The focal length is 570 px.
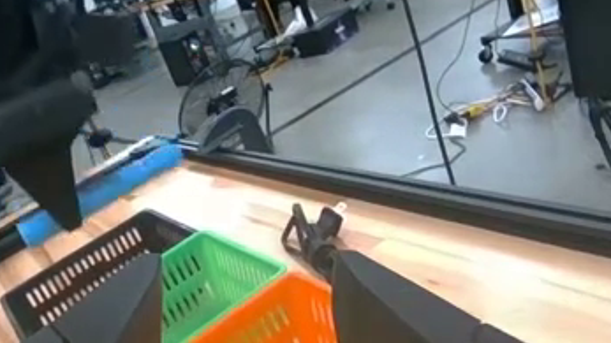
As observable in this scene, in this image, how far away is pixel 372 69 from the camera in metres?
3.967

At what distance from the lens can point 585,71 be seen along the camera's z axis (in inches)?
96.88

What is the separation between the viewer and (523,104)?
106.27 inches

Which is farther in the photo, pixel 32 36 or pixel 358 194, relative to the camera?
pixel 358 194

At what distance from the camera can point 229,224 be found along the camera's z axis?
568mm

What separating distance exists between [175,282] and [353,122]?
283.3 centimetres

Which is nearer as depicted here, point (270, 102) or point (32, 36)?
point (32, 36)

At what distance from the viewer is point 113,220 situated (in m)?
0.672

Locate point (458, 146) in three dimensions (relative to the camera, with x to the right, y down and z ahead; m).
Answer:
(0.617, -0.102, 2.537)

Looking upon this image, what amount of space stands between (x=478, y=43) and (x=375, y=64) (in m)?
0.674

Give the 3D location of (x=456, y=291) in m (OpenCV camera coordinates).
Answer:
(0.093, 0.076, 0.385)

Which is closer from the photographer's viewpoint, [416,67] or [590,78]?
[590,78]

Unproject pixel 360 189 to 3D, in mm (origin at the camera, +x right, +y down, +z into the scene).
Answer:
(45, 16, 529)

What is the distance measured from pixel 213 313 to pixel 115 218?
0.994 ft

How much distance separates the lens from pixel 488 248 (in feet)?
1.357

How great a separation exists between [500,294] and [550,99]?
2493 mm

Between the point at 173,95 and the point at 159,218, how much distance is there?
453.2cm

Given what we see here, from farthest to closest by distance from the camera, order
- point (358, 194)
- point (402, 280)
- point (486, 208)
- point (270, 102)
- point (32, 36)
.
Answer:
point (270, 102) > point (358, 194) > point (486, 208) > point (32, 36) > point (402, 280)

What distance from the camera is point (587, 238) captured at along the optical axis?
0.383m

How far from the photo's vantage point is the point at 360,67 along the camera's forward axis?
4109 millimetres

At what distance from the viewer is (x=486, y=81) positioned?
3.096 metres

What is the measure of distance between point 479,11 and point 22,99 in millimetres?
4343

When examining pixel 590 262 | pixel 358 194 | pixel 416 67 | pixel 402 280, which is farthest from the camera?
pixel 416 67
